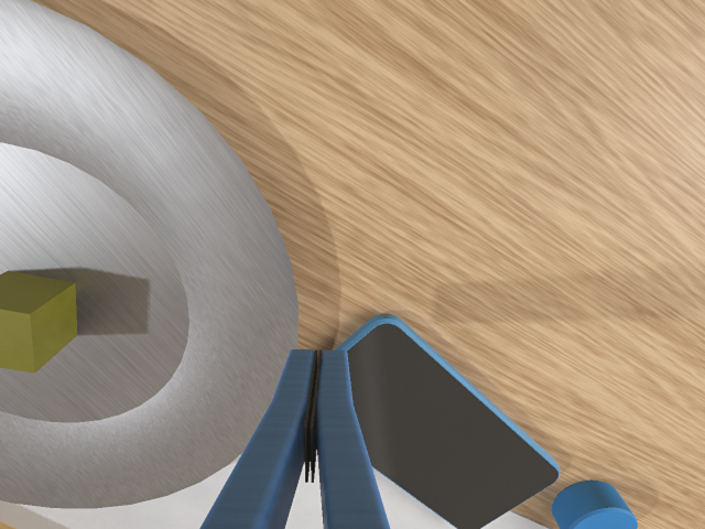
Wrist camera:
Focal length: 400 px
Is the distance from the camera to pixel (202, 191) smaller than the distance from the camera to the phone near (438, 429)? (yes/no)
yes
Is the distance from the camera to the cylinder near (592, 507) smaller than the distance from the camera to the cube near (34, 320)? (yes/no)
no
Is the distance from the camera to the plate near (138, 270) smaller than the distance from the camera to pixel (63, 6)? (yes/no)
no
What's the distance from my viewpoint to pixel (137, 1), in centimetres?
14.8
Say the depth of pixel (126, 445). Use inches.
8.6
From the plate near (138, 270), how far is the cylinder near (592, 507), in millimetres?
287
